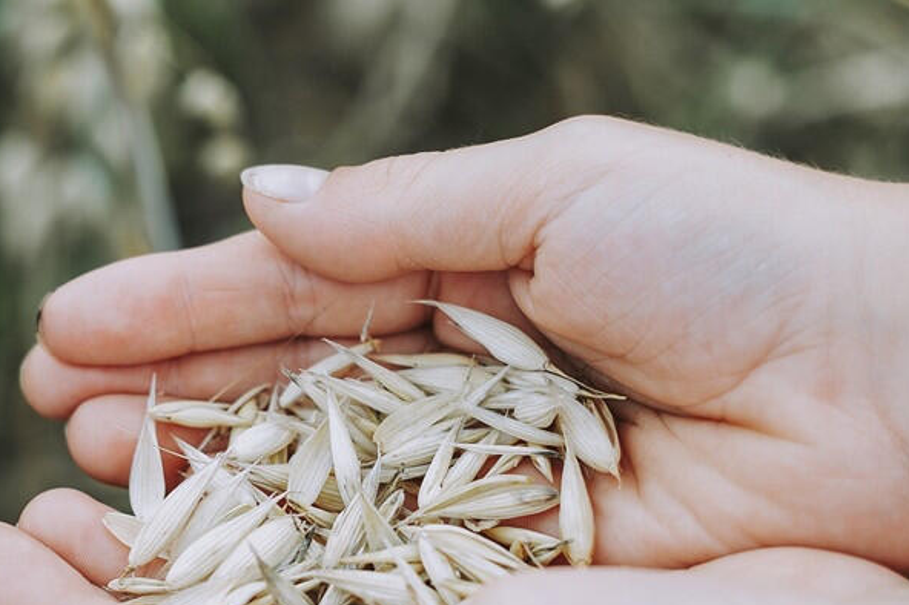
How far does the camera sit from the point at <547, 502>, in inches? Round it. 12 inches.
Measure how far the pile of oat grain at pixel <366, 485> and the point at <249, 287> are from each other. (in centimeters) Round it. 5 centimeters.
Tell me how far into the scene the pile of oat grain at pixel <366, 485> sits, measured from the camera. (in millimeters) 293 millimeters.
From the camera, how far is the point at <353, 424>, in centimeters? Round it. 31 centimeters.
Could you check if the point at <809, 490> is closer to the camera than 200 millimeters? No.
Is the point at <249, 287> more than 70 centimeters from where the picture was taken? No.
